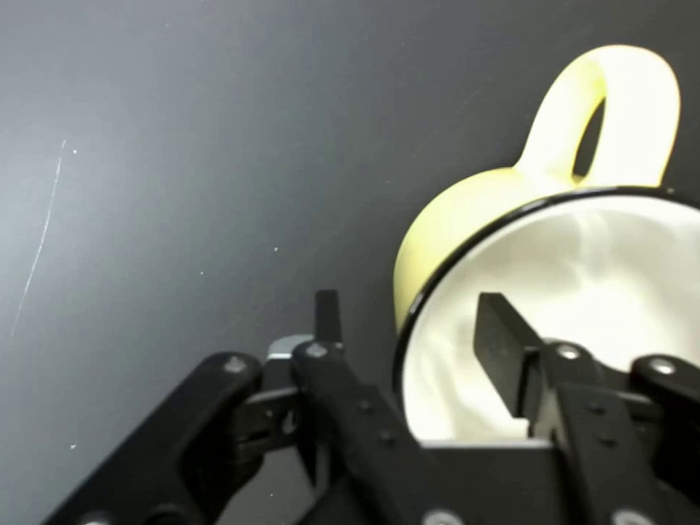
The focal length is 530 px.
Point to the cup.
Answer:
[447,218]

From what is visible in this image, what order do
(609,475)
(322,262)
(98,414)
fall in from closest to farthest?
(609,475), (322,262), (98,414)

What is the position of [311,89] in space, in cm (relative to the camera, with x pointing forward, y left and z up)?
(19.4, 1.4, 6.3)

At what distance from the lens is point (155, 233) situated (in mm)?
209

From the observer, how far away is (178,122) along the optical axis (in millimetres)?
197

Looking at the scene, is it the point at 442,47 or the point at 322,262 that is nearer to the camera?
the point at 442,47

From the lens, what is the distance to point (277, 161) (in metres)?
0.201

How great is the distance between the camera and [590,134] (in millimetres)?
199

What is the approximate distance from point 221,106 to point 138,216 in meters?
0.055

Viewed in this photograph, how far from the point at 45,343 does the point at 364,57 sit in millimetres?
177

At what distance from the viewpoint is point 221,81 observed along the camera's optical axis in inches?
7.59

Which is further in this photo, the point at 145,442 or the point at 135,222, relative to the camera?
the point at 135,222

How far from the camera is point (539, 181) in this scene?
0.182 meters

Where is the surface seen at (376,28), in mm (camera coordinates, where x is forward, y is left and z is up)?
(188, -9, 82)

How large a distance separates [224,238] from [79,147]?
65mm

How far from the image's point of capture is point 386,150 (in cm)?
20.0

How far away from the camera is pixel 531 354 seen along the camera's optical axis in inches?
5.31

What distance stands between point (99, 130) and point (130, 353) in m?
0.093
